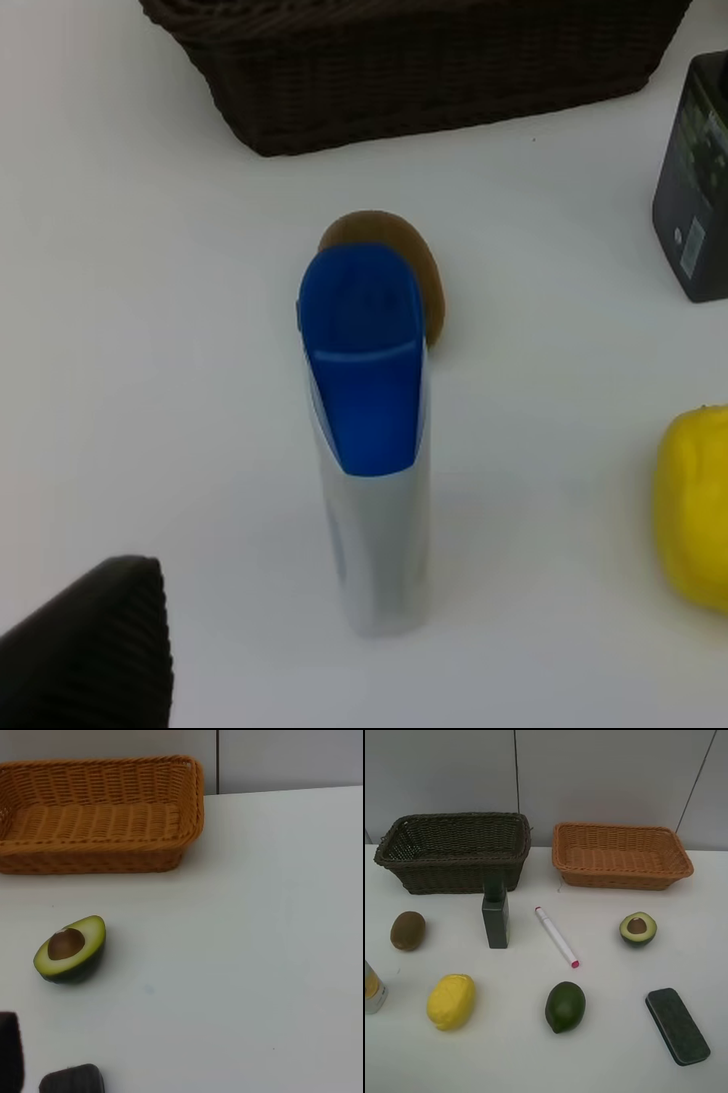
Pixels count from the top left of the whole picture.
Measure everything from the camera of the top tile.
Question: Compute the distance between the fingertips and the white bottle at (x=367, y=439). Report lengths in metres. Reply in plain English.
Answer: The distance separating the white bottle at (x=367, y=439) from the fingertips is 0.14 m.

